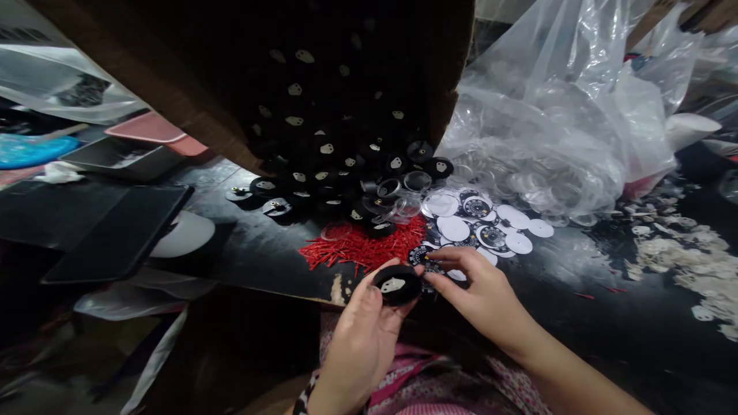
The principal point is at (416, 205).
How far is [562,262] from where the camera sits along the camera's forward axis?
11.59 inches

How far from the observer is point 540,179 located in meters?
0.342

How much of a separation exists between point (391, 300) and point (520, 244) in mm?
232

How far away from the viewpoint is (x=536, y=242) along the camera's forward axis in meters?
0.312

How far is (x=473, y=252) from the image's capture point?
210 millimetres

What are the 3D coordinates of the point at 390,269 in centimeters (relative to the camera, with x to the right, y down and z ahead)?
(-2.6, 8.7, 18.9)

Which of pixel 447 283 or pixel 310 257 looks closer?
pixel 447 283

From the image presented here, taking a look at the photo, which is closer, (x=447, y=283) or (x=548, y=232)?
(x=447, y=283)

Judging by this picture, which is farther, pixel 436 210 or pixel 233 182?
pixel 233 182

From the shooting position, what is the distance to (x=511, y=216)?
0.335m

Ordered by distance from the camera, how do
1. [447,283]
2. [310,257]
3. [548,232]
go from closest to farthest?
[447,283] → [310,257] → [548,232]

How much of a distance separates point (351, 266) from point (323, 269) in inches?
1.57

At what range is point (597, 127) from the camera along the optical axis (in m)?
0.332

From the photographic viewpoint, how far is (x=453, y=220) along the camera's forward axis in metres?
0.310

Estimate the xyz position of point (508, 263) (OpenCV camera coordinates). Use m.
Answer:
(0.143, 0.118, 0.288)

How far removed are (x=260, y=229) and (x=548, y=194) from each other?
506 millimetres

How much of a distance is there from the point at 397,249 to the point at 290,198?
22.1 centimetres

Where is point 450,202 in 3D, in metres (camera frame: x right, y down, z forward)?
(0.060, -0.010, 0.321)

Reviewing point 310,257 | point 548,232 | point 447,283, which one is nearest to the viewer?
point 447,283

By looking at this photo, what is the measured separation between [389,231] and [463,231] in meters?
0.119

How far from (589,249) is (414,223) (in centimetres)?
29.8

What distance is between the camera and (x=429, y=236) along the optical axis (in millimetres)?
304

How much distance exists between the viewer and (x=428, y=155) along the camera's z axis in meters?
0.321
